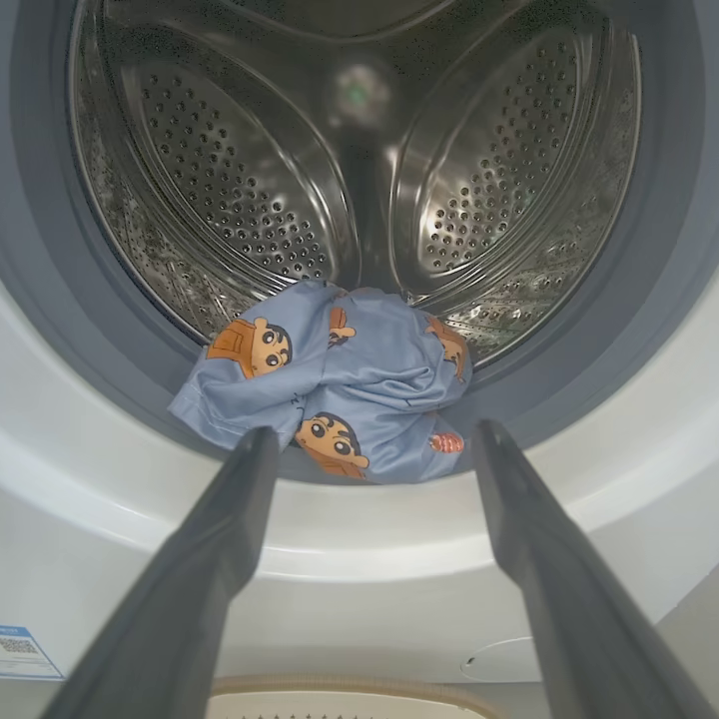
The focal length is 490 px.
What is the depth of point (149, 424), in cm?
26.9
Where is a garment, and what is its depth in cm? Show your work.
Location: (334, 367)
Opposite edges: (209, 346), (447, 404)
Span in pixels = sqrt((447 - 209)**2 + (404 - 346)**2) = 245 px
Real span ~ 13.8 cm
Distance from the camera = focal length * real span / span in pixels = 490 * 13.8 / 245 = 27.6 cm
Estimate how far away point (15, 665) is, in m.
0.40
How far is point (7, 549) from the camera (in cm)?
29.6
